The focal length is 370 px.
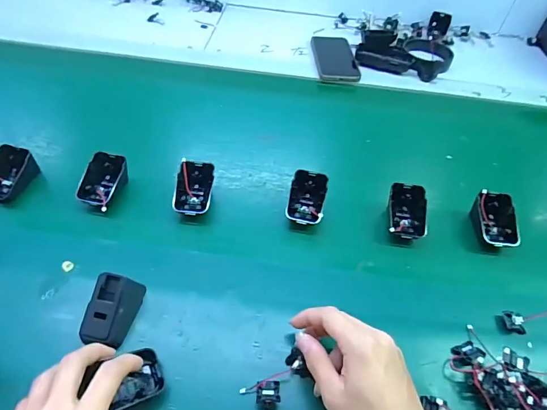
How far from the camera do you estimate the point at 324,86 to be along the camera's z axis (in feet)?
2.357

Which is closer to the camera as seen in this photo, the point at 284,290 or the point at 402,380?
the point at 402,380

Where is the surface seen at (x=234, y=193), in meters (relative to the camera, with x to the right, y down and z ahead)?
(-0.052, -0.015, 0.499)

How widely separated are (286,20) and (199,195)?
57.0 centimetres

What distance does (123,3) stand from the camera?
2.781 feet

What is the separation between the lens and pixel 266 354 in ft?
1.176

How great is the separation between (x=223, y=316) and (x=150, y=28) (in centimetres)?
65.2

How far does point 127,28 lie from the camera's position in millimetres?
767

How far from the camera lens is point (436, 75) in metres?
0.722

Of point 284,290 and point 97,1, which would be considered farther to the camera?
point 97,1

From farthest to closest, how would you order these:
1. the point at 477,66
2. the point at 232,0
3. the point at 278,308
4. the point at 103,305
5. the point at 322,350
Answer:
the point at 232,0 > the point at 477,66 > the point at 278,308 > the point at 103,305 > the point at 322,350

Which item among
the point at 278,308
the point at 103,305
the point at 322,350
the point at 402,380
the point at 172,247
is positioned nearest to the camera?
the point at 402,380

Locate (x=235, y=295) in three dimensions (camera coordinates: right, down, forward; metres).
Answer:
(-0.040, 0.096, 0.399)

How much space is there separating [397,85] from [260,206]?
0.400 m

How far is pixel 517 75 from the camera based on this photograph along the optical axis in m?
0.776

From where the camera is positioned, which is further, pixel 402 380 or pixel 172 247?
pixel 172 247

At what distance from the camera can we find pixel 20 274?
1.323ft

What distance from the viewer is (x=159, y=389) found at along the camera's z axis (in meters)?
0.329

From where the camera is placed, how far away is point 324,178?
47.5cm

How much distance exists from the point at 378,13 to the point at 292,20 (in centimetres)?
20.5

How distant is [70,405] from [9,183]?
0.322m

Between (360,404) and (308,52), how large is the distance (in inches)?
26.16

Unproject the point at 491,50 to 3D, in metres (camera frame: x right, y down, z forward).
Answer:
(0.493, -0.349, 0.847)
